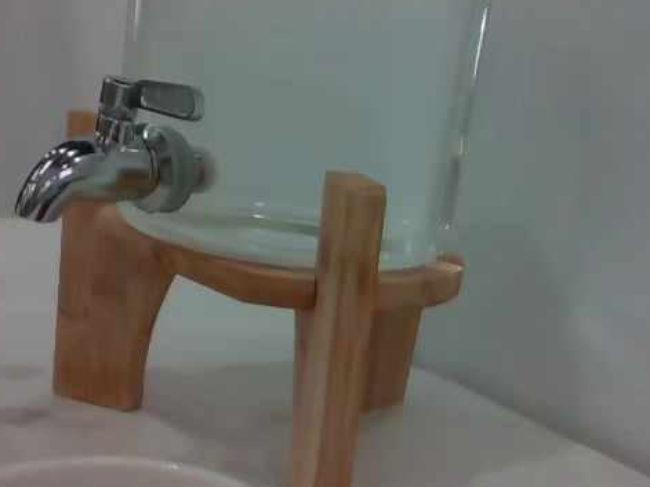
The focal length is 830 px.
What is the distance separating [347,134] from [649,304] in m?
0.201

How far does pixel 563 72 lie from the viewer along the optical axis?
45.8 cm

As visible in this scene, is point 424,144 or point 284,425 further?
point 284,425

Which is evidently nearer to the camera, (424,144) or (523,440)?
(424,144)

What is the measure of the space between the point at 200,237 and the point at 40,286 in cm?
31.7

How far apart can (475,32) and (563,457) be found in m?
0.232

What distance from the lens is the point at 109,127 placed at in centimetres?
30.5

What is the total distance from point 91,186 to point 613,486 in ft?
0.946

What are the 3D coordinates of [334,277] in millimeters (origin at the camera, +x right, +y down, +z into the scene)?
(3, 12, 291)

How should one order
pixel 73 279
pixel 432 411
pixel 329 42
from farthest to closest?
pixel 432 411
pixel 73 279
pixel 329 42

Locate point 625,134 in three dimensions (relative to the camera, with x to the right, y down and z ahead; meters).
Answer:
(0.157, -0.057, 0.431)

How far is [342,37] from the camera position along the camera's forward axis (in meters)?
0.318

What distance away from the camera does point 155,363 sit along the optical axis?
49.1cm

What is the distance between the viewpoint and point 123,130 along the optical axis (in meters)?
0.305

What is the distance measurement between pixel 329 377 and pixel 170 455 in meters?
0.127

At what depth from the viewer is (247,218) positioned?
341mm

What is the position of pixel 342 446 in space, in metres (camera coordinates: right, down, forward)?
(0.007, 0.074, 0.303)

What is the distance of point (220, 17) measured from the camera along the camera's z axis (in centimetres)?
32.4

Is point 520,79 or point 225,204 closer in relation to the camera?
point 225,204

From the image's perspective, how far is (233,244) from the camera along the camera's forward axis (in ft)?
1.082

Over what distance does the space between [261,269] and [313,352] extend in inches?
1.44

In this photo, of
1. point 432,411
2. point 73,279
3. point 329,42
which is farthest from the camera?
point 432,411

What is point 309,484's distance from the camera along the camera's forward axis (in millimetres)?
310
